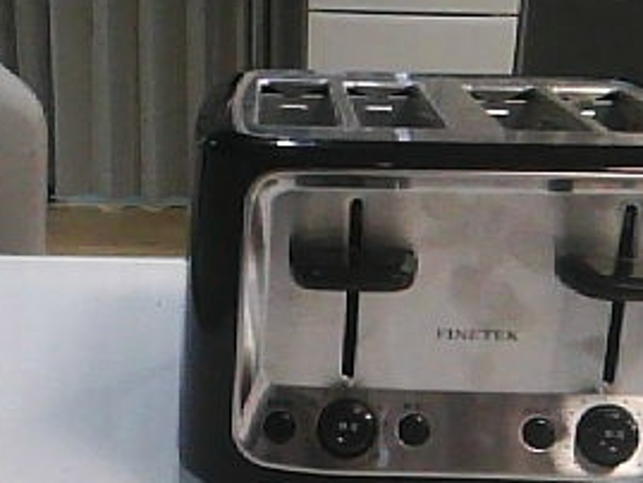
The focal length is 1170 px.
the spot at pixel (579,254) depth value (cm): 50.7
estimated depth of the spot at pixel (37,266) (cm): 89.3
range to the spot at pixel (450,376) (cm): 52.1
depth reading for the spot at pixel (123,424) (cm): 62.4
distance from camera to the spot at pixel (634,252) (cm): 50.7
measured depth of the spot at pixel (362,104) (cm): 62.8
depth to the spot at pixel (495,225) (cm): 50.3
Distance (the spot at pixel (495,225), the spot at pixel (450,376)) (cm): 7.1
